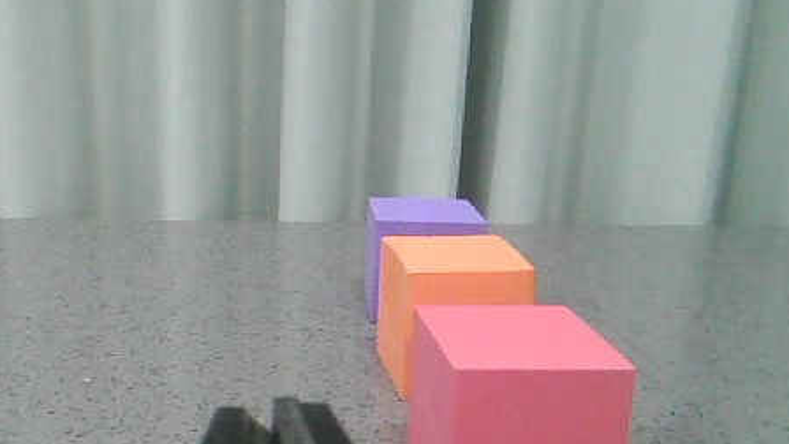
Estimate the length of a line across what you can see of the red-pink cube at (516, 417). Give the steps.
Real span ~ 8.1 cm
Endpoints: (409, 417), (629, 417)
Span in the image = 629 - 409 = 220 px
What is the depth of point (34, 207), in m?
0.716
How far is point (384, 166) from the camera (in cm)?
72.8
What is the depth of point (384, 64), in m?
0.705
